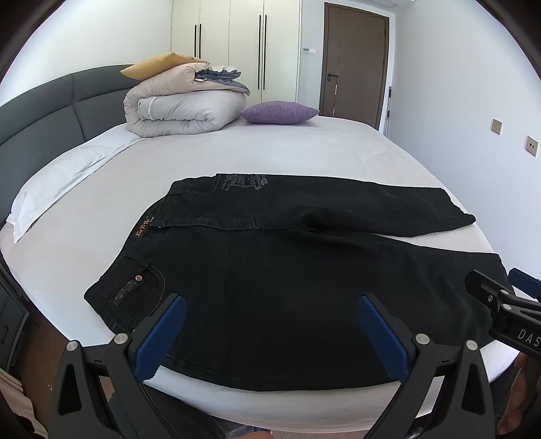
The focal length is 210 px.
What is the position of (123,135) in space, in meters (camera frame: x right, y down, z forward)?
(-1.032, -0.684, 1.096)

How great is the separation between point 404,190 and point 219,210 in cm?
49.7

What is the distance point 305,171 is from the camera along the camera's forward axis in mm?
585

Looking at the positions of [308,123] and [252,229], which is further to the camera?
[308,123]

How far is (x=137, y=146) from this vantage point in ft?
3.124

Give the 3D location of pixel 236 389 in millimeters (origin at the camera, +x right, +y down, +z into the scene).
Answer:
(-36, 160, 171)

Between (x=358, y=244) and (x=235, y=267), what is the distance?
20.1 cm

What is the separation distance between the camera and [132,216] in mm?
412

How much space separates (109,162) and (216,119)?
64.6cm

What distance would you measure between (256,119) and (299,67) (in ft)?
5.789

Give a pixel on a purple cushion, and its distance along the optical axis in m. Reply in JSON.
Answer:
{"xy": [278, 112], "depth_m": 1.166}

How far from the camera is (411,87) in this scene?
5.914 ft

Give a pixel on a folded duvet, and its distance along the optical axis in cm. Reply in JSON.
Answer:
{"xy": [179, 104], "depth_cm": 100.6}

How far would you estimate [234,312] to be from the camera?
239 millimetres

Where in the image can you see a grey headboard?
(40,115)

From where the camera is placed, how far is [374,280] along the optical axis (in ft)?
0.907

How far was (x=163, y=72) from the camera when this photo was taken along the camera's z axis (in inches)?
36.05

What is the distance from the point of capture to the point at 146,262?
294mm

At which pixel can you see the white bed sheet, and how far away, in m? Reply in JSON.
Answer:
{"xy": [237, 155], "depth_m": 0.700}

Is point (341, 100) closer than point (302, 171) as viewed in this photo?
No

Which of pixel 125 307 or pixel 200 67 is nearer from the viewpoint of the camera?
pixel 125 307
